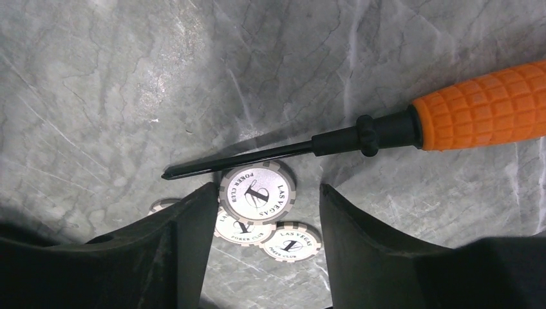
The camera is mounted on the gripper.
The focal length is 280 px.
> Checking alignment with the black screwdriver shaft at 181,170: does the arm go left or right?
Left.
